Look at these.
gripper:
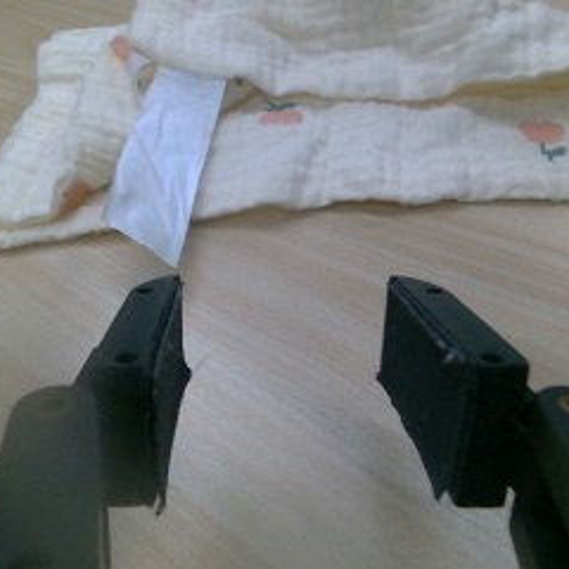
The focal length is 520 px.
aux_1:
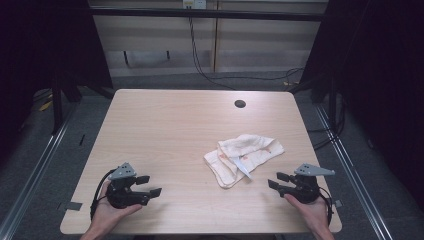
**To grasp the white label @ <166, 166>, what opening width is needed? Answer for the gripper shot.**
28 mm

